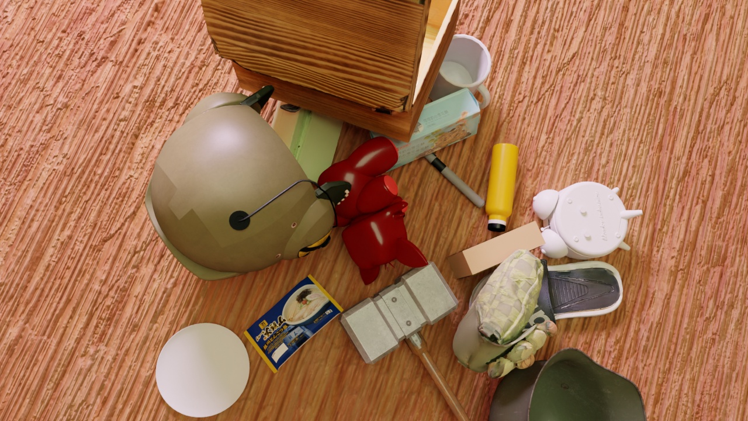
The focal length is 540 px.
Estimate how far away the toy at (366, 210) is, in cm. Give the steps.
Edges: (373, 137), (415, 267)
Actual size ~ 20.5 cm
Size in the image = sqrt((415 - 373)**2 + (267 - 137)**2) = 137 px
Depth = focal length * actual size / size in the image = 540 * 20.5 / 137 = 80.8 cm
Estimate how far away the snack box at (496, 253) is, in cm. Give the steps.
Edges: (451, 270), (541, 232)
Actual size ~ 15.3 cm
Size in the image = sqrt((541 - 451)**2 + (270 - 232)**2) = 98 px
Depth = focal length * actual size / size in the image = 540 * 15.3 / 98 = 84.3 cm
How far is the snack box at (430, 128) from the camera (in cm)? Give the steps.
Edges: (392, 143), (479, 105)
Actual size ~ 15.3 cm
Size in the image = sqrt((479 - 392)**2 + (143 - 105)**2) = 95 px
Depth = focal length * actual size / size in the image = 540 * 15.3 / 95 = 87.0 cm
